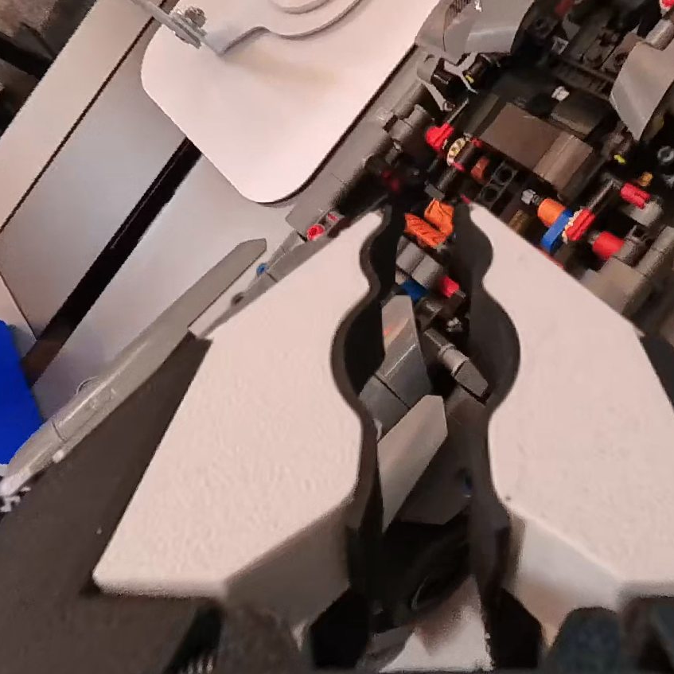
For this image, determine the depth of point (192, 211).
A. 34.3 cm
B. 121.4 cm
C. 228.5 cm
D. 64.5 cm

A

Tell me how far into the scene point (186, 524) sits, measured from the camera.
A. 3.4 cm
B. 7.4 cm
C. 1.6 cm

B

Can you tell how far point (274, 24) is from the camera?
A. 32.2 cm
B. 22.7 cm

A

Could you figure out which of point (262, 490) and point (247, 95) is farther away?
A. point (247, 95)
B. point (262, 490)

A

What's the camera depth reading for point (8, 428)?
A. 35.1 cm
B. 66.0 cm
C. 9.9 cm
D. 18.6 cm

A

